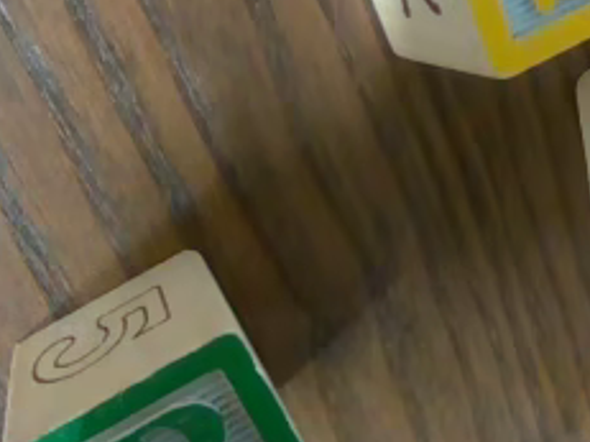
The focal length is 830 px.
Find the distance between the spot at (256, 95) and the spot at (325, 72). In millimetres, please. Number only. 11
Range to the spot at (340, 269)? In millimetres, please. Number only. 129
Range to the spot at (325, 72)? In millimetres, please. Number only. 120
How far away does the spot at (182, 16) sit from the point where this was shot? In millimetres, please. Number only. 112
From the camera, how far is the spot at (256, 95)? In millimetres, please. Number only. 118
